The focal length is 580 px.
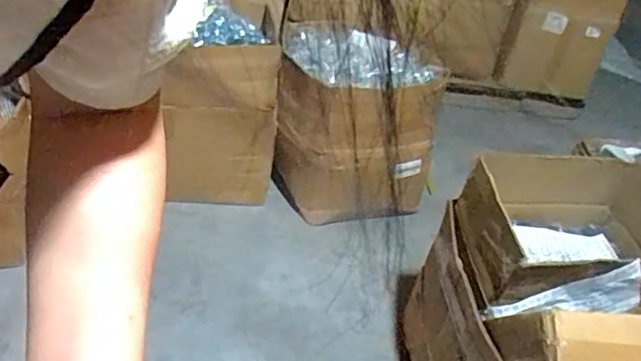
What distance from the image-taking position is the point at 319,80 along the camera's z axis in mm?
1405

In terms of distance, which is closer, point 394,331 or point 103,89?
point 103,89

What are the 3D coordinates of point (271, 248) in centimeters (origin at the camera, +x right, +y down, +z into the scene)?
(-12.1, 16.7, 142.5)

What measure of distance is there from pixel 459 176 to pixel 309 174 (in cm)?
80.4

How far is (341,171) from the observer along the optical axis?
142.8cm

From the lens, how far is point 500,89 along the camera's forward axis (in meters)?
2.119

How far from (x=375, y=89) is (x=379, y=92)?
13 millimetres

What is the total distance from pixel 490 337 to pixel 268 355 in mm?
507

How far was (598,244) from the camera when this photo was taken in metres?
1.077

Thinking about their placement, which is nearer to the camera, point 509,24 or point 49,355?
point 49,355

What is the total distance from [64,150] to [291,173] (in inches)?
44.59

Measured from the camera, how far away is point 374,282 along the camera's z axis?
4.583 feet

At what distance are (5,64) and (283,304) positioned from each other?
110.5 cm

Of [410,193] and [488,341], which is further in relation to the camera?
[410,193]

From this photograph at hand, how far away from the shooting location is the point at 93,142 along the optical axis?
334 millimetres

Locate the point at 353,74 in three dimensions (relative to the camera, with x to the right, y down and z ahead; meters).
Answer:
(0.083, -0.262, 1.436)

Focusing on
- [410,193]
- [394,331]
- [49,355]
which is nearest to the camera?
[49,355]

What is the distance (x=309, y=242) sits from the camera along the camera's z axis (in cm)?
147.1

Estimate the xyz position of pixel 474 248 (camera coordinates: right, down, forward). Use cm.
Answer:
(26.1, 11.5, 97.9)

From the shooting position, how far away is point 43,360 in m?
0.269

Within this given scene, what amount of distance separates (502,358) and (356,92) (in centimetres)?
79.6

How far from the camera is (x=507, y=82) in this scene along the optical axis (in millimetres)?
2105

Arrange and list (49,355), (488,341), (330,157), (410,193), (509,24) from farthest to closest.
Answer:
(509,24) > (410,193) > (330,157) > (488,341) > (49,355)
